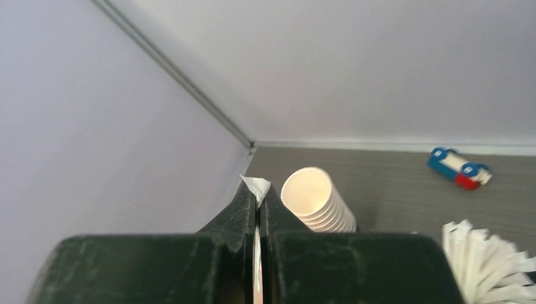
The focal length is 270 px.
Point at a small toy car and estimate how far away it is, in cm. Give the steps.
Location: (469, 174)
Edges: (453, 180), (464, 158)
Size in the image = √((464 − 453)² + (180 − 158)²) = 25 px
True size ≈ 4.8 cm
Depth = focal length × true size ÷ size in the image = 270 × 4.8 ÷ 25 = 51.8 cm
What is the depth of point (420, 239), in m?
0.035
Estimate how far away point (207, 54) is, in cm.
70.6
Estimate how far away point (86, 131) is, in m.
0.660
